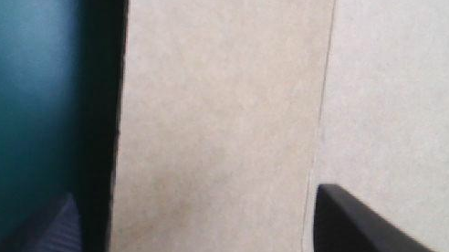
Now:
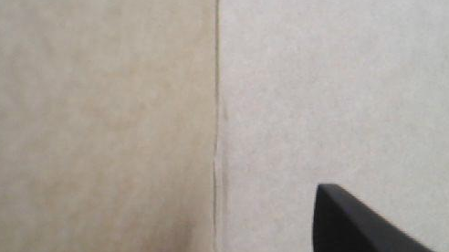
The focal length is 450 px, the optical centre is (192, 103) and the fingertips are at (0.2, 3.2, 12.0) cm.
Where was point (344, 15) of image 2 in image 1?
[422, 69]
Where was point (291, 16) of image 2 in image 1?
[381, 66]
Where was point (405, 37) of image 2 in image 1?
out of view
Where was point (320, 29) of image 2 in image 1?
[402, 78]
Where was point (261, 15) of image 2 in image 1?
[359, 62]
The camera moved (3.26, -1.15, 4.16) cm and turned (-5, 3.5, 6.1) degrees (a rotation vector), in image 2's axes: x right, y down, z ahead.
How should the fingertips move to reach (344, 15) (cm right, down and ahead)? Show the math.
Match in image 1: (422, 69)
Lens distortion: small
With the camera's turn undone = (422, 69) rotated by (5, -3.5, -6.1) degrees = (384, 8)
Parallax in x = 384 − 344 = 40 px
Pixels from centre = 384 − 192 = 192 px
Depth = (focal length × move right − pixels from centre × move ahead) / parallax = (450 × 3.26 − 192 × 4.16) / 40 = (1467 − 798.72) / 40 = 668.28 / 40 = 16.7 cm
Right of the camera = (x − centre x) × depth / focal length = (344 − 192) × 16.7 / 450 = 5.6 cm
Down from the camera = (y − centre y) × depth / focal length = (15 − 103) × 16.7 / 450 = -3.3 cm
Offset = (right, down, depth) − fingertips = (5.6, -3.3, 16.7) − (0.2, 3.2, 12.0) = (5.4, -6.5, 4.7) cm
Between the fingers? no
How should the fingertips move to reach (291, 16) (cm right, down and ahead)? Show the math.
Match in image 1: (381, 66)
Lens distortion: small
With the camera's turn undone = (381, 66) rotated by (5, -3.5, -6.1) degrees = (345, 9)
Parallax in x = 345 − 291 = 54 px
Pixels from centre = 345 − 192 = 153 px
Depth = (focal length × move right − pixels from centre × move ahead) / parallax = (450 × 3.26 − 153 × 4.16) / 54 = (1467 − 636.48) / 54 = 830.52 / 54 = 15.4 cm
Right of the camera = (x − centre x) × depth / focal length = (291 − 192) × 15.4 / 450 = 3.4 cm
Down from the camera = (y − centre y) × depth / focal length = (16 − 103) × 15.4 / 450 = -3.0 cm
Offset = (right, down, depth) − fingertips = (3.4, -3.0, 15.4) − (0.2, 3.2, 12.0) = (3.2, -6.2, 3.4) cm
Between the fingers? no
